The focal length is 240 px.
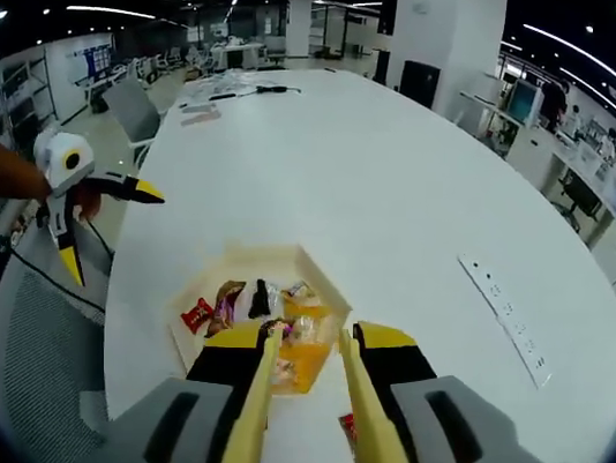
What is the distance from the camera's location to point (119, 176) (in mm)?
269

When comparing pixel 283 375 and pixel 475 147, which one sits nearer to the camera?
pixel 283 375

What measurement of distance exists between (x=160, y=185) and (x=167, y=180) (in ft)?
0.07

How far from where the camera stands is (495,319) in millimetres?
283

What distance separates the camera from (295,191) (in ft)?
1.53

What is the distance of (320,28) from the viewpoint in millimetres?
4765

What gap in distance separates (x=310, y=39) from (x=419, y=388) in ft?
23.14

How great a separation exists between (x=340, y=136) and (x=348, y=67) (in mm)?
5512

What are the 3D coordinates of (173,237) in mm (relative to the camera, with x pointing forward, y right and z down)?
(371, -228, 12)

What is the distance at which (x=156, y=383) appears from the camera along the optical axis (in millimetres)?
210

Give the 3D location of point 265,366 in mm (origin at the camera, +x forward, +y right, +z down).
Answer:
(72, -14, 45)

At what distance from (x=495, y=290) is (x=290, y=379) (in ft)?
1.17

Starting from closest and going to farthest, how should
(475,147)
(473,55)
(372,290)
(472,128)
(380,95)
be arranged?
(372,290) < (475,147) < (380,95) < (473,55) < (472,128)

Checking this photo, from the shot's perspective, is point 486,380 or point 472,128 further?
point 472,128

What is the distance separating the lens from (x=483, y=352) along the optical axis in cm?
24.8

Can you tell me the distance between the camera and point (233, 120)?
0.72m

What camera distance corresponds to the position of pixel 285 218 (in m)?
0.41

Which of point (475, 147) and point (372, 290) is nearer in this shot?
point (372, 290)

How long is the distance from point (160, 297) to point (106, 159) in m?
2.87

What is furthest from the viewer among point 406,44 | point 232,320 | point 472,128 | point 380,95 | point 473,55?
point 472,128

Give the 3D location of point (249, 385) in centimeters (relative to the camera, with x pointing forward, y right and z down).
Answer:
(6.3, -1.8, 4.8)

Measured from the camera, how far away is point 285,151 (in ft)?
1.88

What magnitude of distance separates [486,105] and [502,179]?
5.912 ft
